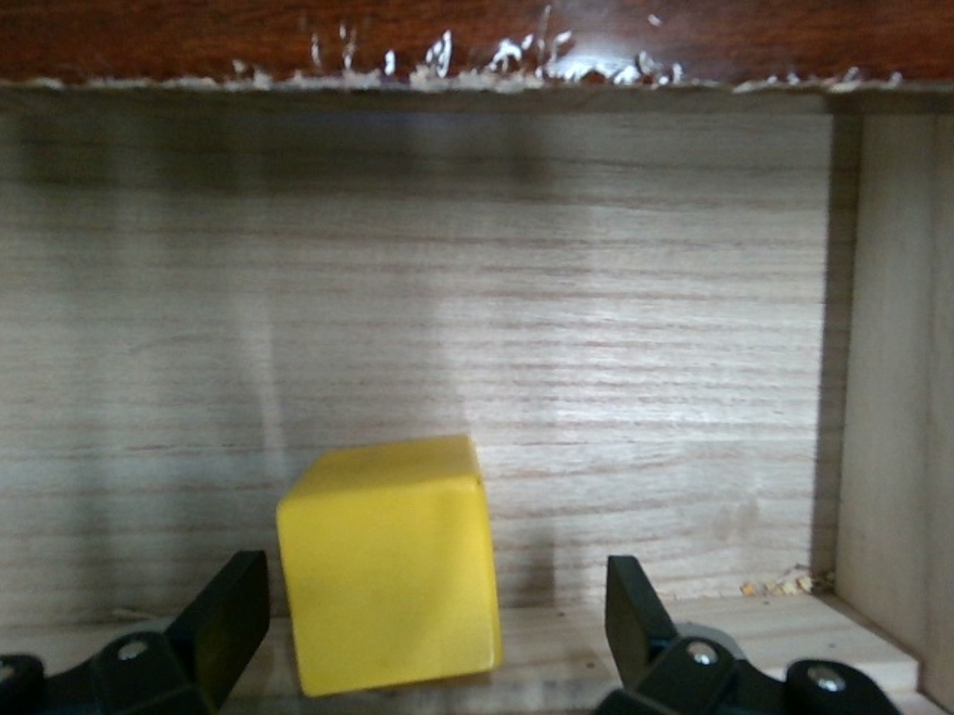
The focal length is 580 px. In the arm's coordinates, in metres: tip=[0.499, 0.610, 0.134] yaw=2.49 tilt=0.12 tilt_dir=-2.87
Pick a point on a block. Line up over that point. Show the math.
Block: pixel (385, 522)
Where the gripper would land: (442, 569)
Error right in the image ≈ -0.013 m
Error up in the image ≈ 0.022 m
Image right, in the arm's axes = (cos(yaw), sin(yaw)) = (cos(2.49), sin(2.49)) = (-0.795, 0.606)
Image up, in the arm's axes = (-sin(yaw), cos(yaw)) = (-0.606, -0.795)
Move = error right · image right + error up · image up = -0.013 · (-0.795, 0.606) + 0.022 · (-0.606, -0.795) = (-0.003, -0.025) m
New position = tip + move = (0.499, 0.610) + (-0.003, -0.025) = (0.496, 0.585) m
Length of the move = √((-0.003)² + (-0.025)²) = 0.025 m
Already lined up (within 0.02 m)? 0.025 ≥ 0.02, so no
